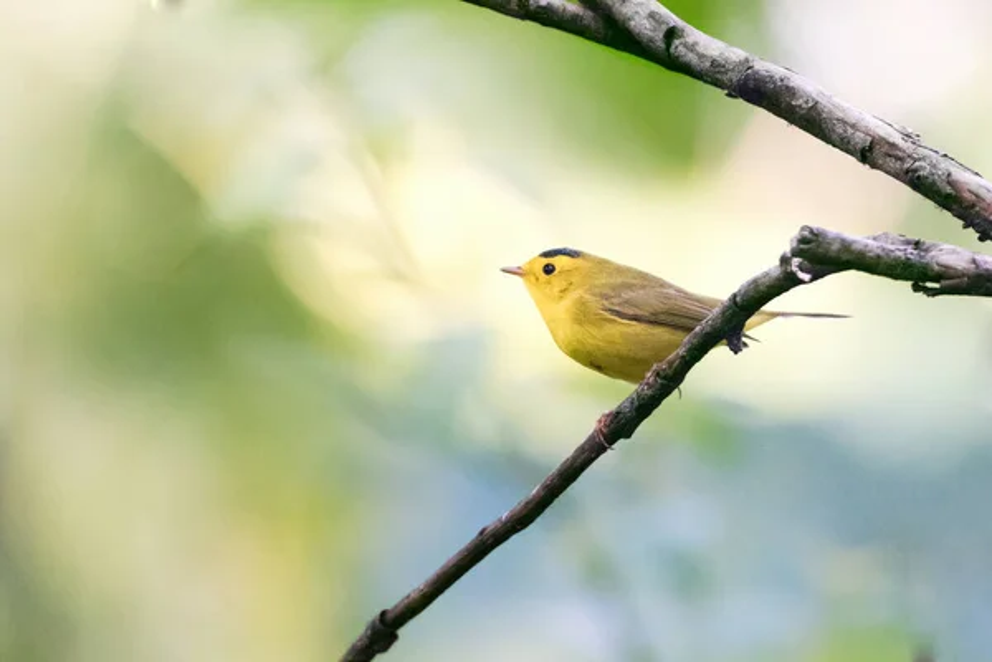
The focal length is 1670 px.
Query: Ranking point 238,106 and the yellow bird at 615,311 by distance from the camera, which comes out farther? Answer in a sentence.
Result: Between point 238,106 and the yellow bird at 615,311, the one lying at greater depth is point 238,106.
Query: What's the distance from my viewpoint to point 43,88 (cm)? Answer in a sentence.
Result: The range from the camera to point 43,88 is 69.1 cm.
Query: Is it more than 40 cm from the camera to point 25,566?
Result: Yep.
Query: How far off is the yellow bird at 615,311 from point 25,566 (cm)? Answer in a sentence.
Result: Point 25,566 and the yellow bird at 615,311 are 26.7 cm apart.
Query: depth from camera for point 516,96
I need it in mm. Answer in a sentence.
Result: Looking through the camera, point 516,96 is about 698 mm away.
